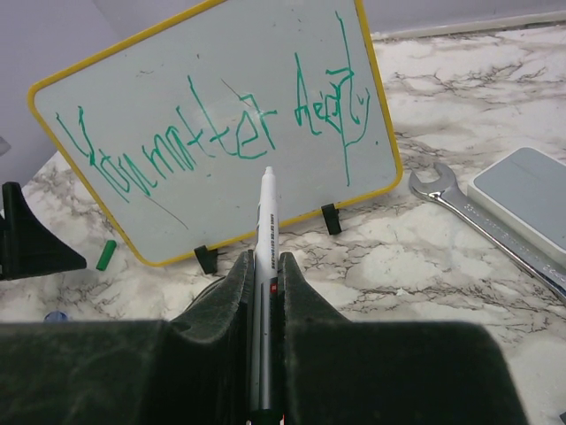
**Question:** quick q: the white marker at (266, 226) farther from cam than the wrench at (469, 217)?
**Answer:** No.

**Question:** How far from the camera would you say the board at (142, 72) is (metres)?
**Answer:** 0.290 metres.

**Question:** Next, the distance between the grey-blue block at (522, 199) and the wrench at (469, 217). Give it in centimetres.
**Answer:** 4.3 centimetres.

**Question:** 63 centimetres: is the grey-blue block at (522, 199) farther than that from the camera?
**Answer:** No.

